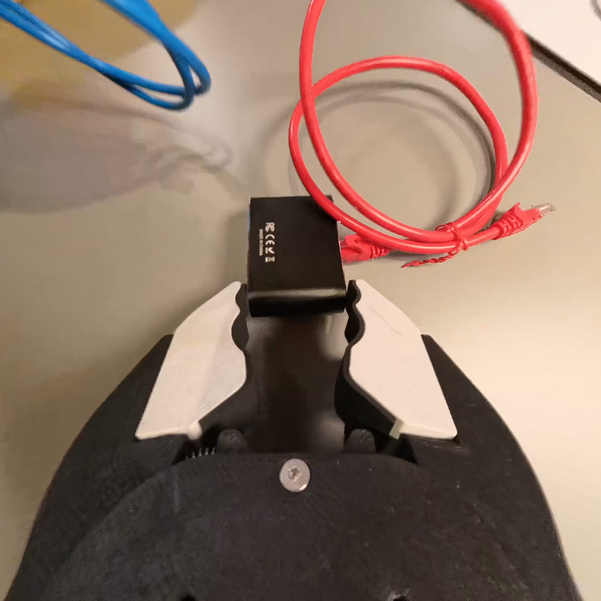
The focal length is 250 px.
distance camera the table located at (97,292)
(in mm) 175
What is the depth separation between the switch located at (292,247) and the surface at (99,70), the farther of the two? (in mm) 24
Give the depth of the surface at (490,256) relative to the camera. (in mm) 154
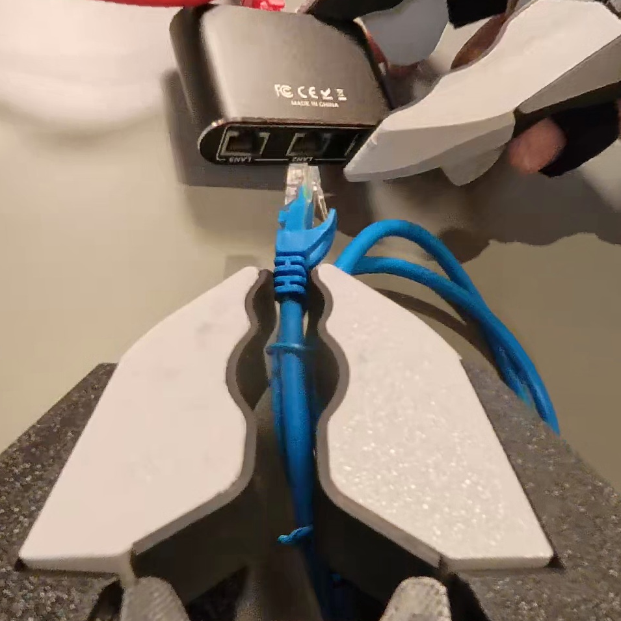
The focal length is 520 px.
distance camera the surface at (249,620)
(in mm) 138
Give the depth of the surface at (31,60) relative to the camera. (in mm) 164
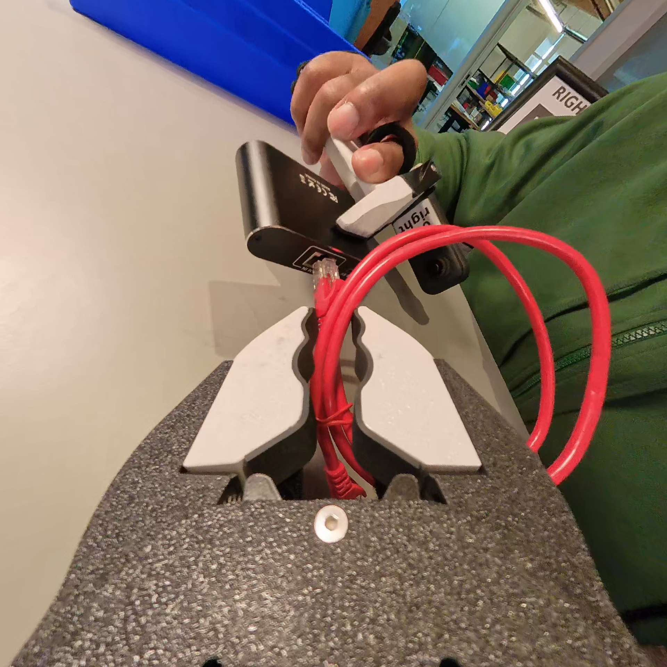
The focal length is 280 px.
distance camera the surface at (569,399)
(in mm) 252
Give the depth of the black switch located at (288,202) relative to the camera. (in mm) 124
